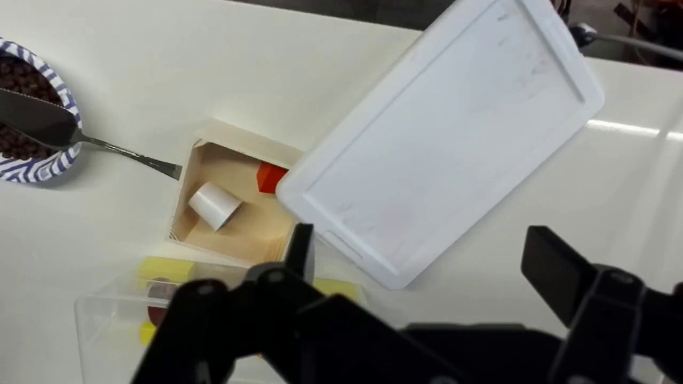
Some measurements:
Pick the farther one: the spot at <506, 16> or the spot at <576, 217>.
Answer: spot at <576, 217>
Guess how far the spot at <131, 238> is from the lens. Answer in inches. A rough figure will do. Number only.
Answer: 20
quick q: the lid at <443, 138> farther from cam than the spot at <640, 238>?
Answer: No.
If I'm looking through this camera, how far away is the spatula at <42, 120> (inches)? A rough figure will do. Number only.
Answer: 16
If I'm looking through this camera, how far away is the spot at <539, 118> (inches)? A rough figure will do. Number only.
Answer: 17
